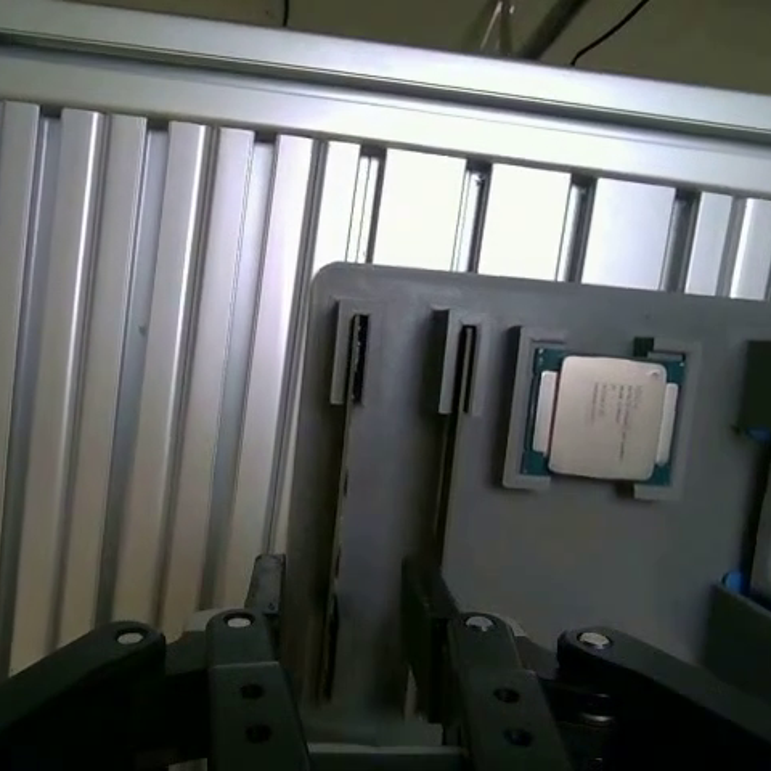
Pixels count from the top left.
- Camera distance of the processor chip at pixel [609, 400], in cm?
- 22.0 centimetres.
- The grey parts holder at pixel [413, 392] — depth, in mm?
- 234 millimetres.
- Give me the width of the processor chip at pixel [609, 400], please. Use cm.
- 4.0 centimetres.
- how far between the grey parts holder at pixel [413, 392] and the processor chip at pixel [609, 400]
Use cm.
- 6.8 centimetres.
